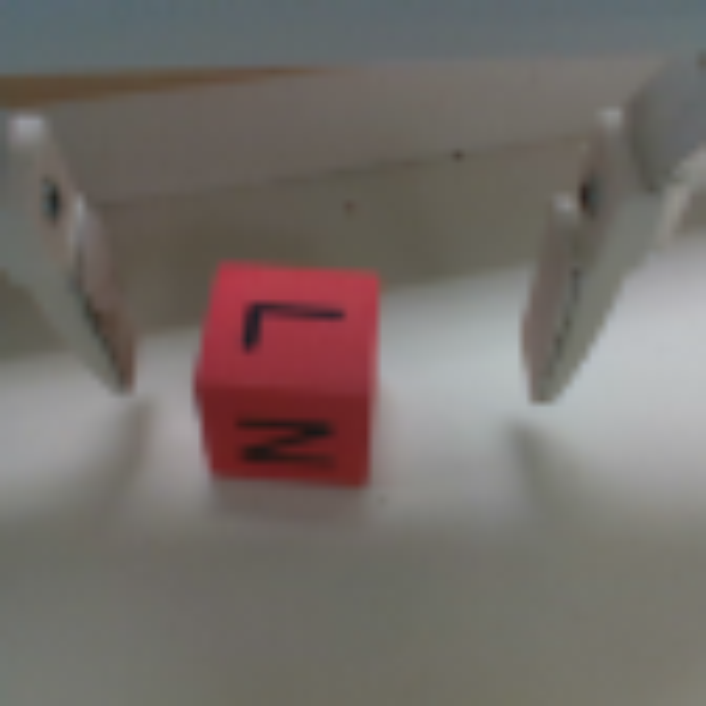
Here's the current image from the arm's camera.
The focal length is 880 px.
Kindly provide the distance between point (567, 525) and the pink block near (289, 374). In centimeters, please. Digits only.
6.8
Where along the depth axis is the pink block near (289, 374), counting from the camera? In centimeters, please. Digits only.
16.9
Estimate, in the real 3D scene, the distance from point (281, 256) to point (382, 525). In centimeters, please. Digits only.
8.5
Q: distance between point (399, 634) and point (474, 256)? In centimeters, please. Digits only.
10.9
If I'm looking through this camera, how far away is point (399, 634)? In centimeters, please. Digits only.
17.1
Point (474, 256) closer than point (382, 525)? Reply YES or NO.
NO
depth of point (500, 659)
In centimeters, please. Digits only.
16.8
